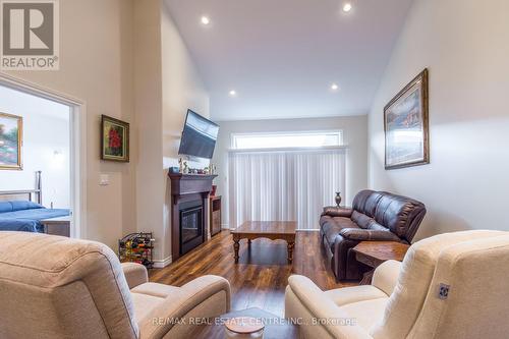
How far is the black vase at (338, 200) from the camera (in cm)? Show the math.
Edges: (338, 191), (338, 207)
Actual size ≈ 32.7 cm
Size in the image = 207 − 191 = 16 px
Focal length ≈ 260 px
Depth = focal length × actual size / size in the image = 260 × 32.7 / 16 = 531.4 cm
